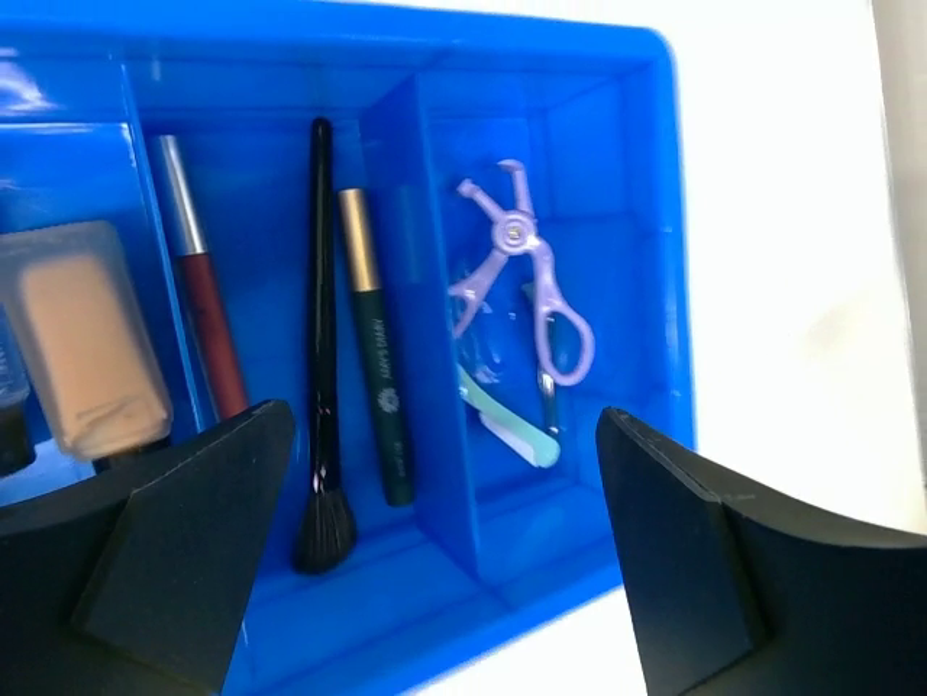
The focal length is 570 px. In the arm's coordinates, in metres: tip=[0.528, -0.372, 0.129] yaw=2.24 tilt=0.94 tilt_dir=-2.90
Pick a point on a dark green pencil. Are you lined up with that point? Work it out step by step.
Dark green pencil: pixel (380, 393)
Spot straight below the gripper: (339, 383)
Error right in the image ≈ 0.017 m
Error up in the image ≈ -0.004 m
Image right, in the arm's axes = (cos(yaw), sin(yaw)) = (cos(2.24), sin(2.24)) = (-0.620, 0.784)
Image up, in the arm's axes = (-sin(yaw), cos(yaw)) = (-0.784, -0.620)
Move = error right × image right + error up × image up = 0.017 × (-0.620, 0.784) + (-0.004) × (-0.784, -0.620) = (-0.007, 0.016) m
Goal = tip + move = (0.528, -0.372) + (-0.007, 0.016) = (0.521, -0.356) m
Length of the move = √((-0.007)² + 0.016²) = 0.017 m
Lined up (within 0.02 m)? 0.017 < 0.02, so yes
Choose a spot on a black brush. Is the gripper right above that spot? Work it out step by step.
Black brush: pixel (322, 377)
Spot straight below the gripper: (339, 383)
Error right in the image ≈ -0.008 m
Error up in the image ≈ 0.003 m
Image right, in the arm's axes = (cos(yaw), sin(yaw)) = (cos(2.24), sin(2.24)) = (-0.620, 0.784)
Image up, in the arm's axes = (-sin(yaw), cos(yaw)) = (-0.784, -0.620)
Move = error right × image right + error up × image up = -0.008 × (-0.620, 0.784) + 0.003 × (-0.784, -0.620) = (0.003, -0.008) m
Goal = tip + move = (0.528, -0.372) + (0.003, -0.008) = (0.531, -0.380) m
Length of the move = √(0.003² + (-0.008)²) = 0.009 m
Lined up (within 0.02 m)? 0.009 < 0.02, so yes
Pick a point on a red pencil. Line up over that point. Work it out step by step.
Red pencil: pixel (203, 312)
Spot straight below the gripper: (339, 383)
Error right in the image ≈ -0.050 m
Error up in the image ≈ 0.028 m
Image right, in the arm's axes = (cos(yaw), sin(yaw)) = (cos(2.24), sin(2.24)) = (-0.620, 0.784)
Image up, in the arm's axes = (-sin(yaw), cos(yaw)) = (-0.784, -0.620)
Move = error right × image right + error up × image up = -0.050 × (-0.620, 0.784) + 0.028 × (-0.784, -0.620) = (0.009, -0.057) m
Goal = tip + move = (0.528, -0.372) + (0.009, -0.057) = (0.537, -0.429) m
Length of the move = √(0.009² + (-0.057)²) = 0.058 m
Lined up before moving (within 0.02 m)? 0.058 ≥ 0.02, so no
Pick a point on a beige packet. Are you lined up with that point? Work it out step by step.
Beige packet: pixel (81, 341)
Spot straight below the gripper: (339, 383)
Error right in the image ≈ -0.084 m
Error up in the image ≈ 0.019 m
Image right, in the arm's axes = (cos(yaw), sin(yaw)) = (cos(2.24), sin(2.24)) = (-0.620, 0.784)
Image up, in the arm's axes = (-sin(yaw), cos(yaw)) = (-0.784, -0.620)
Move = error right × image right + error up × image up = -0.084 × (-0.620, 0.784) + 0.019 × (-0.784, -0.620) = (0.037, -0.078) m
Goal = tip + move = (0.528, -0.372) + (0.037, -0.078) = (0.565, -0.450) m
Length of the move = √(0.037² + (-0.078)²) = 0.086 m
Lined up (within 0.02 m)? 0.086 ≥ 0.02, so no
